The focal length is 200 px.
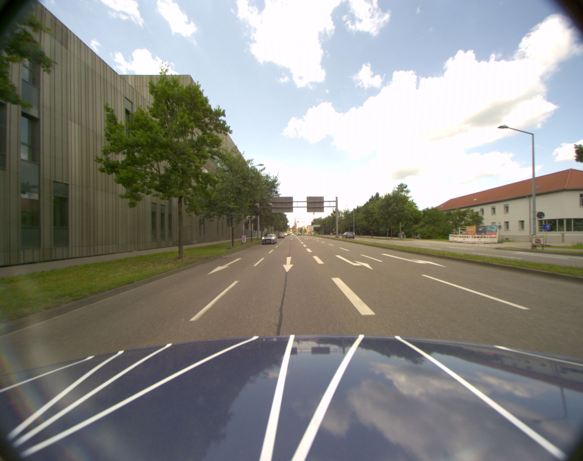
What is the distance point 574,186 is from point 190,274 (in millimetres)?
54073

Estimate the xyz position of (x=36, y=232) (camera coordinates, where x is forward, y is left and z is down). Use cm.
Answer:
(1045, 1304, -3)

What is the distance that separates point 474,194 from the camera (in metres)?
56.9

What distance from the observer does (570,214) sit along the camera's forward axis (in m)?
31.9

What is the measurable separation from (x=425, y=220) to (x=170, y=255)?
4808cm

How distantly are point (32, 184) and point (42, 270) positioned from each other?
4.51 m

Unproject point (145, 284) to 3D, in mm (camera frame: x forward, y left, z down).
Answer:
(6716, 4817, 1679)

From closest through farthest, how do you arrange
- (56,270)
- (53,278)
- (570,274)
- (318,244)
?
1. (570,274)
2. (53,278)
3. (56,270)
4. (318,244)

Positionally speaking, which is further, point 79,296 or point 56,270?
point 56,270

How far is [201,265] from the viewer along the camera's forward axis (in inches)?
421

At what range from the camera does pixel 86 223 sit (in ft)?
42.6

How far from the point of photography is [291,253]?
51.9ft

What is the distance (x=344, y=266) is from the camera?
9.17m

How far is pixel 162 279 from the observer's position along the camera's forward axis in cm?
749

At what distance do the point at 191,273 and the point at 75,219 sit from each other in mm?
9532

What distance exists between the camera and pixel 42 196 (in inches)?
421

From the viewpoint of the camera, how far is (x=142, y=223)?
58.3 feet

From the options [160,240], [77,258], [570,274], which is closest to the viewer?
[570,274]

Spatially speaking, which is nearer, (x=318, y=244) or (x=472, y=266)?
(x=472, y=266)

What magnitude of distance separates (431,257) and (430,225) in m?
38.6

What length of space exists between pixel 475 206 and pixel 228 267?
2457 inches

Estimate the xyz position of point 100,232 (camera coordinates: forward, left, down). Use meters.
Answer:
(13.85, 13.02, 0.01)

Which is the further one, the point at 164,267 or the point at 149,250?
the point at 149,250
